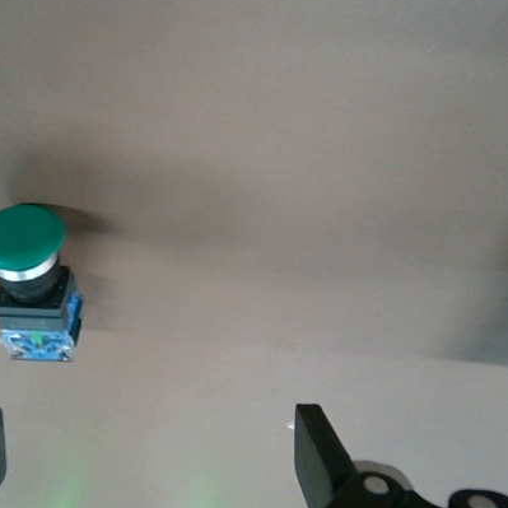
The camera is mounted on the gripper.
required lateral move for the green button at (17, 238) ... left
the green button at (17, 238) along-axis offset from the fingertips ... 5.0 cm
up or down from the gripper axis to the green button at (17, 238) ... up
